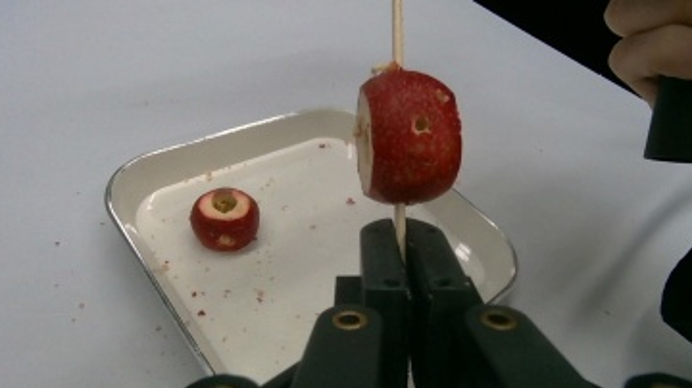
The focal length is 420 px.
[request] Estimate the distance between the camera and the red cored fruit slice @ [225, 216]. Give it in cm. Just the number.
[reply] 17.7
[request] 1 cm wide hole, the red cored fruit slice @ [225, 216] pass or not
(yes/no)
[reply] no
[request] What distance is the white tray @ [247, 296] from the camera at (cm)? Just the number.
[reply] 17.4
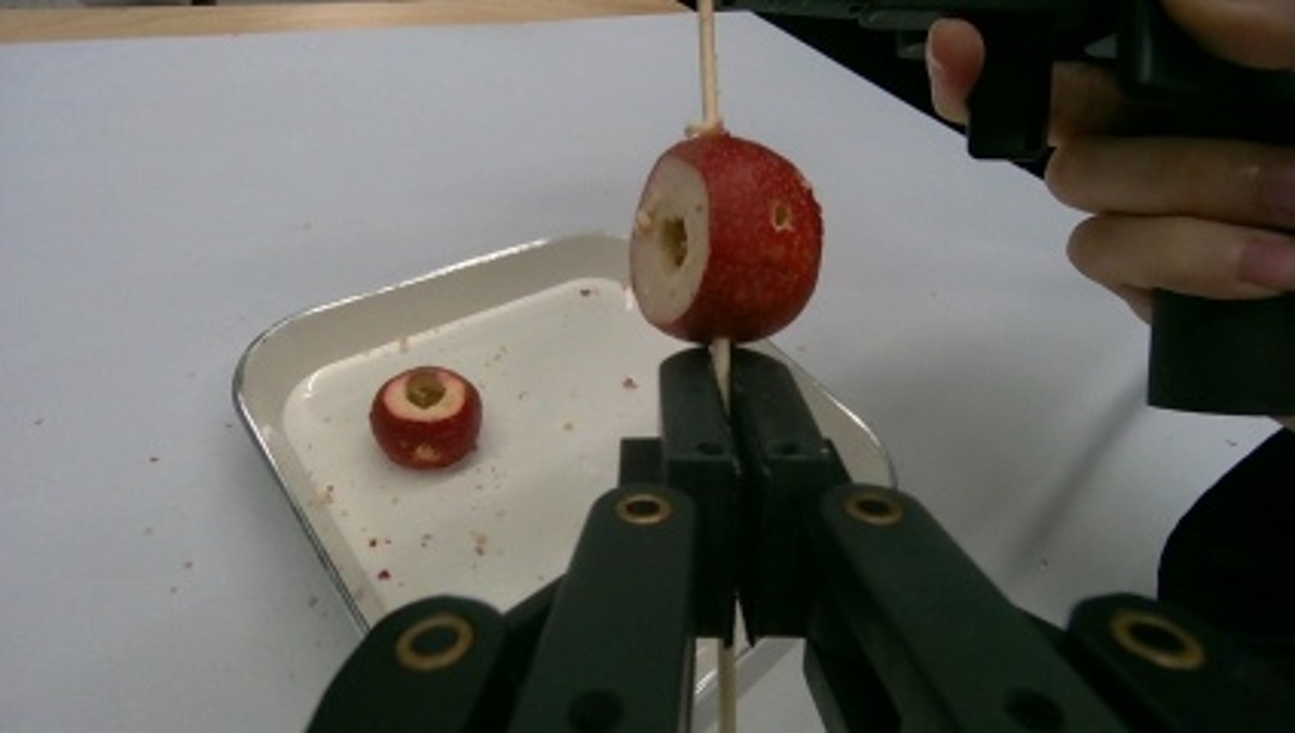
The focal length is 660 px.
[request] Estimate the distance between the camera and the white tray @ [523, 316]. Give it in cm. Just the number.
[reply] 23.6
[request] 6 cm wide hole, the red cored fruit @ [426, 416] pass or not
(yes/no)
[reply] yes
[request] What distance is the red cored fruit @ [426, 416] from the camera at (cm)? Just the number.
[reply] 17.4
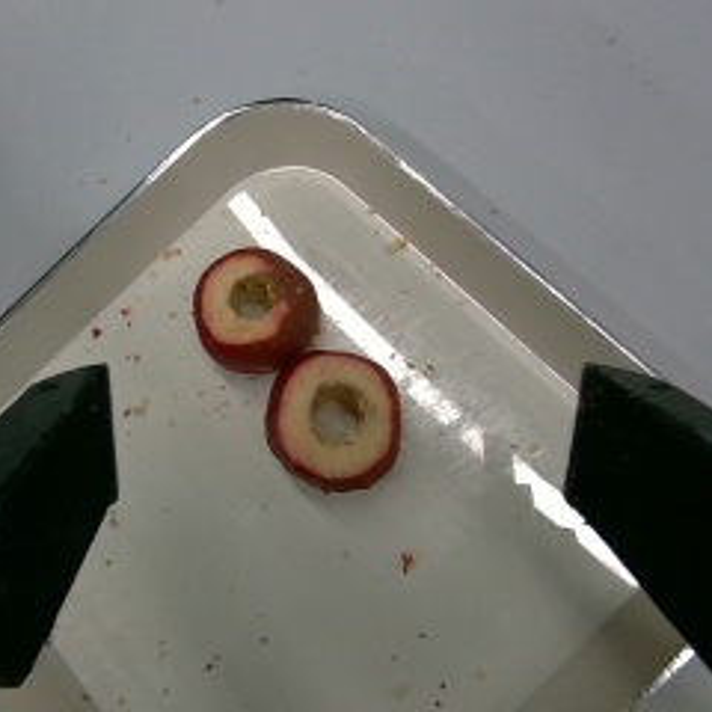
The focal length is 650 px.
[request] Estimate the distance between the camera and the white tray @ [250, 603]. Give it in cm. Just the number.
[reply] 14.7
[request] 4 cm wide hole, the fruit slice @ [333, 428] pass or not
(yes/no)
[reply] yes
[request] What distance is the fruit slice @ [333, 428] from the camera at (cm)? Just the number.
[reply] 13.6
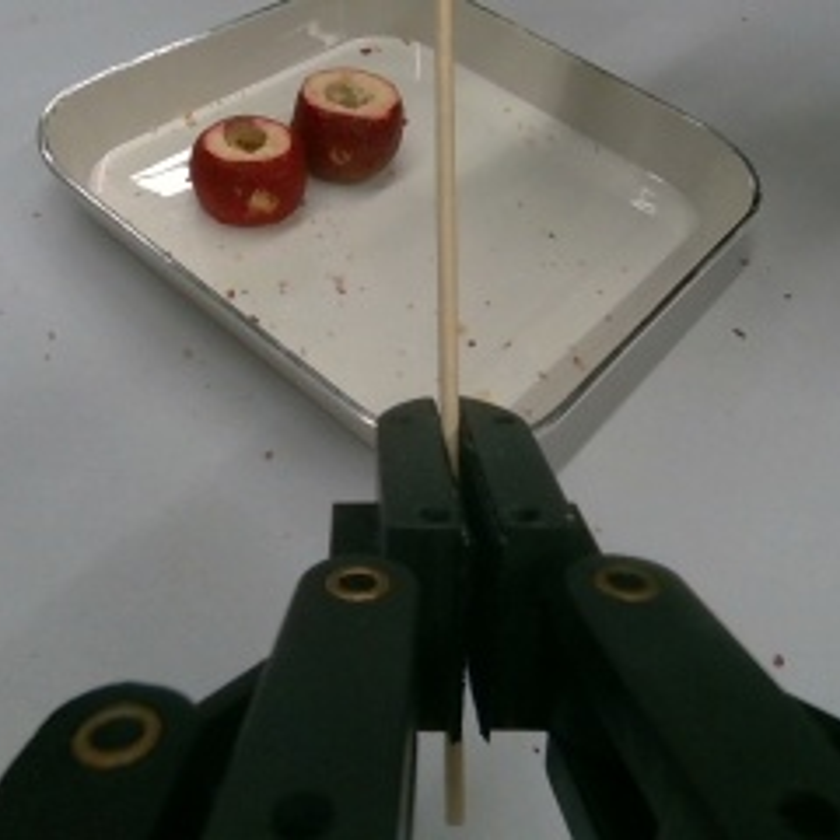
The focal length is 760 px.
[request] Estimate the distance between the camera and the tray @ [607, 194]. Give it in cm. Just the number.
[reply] 22.1
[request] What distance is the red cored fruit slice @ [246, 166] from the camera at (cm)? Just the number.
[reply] 18.1
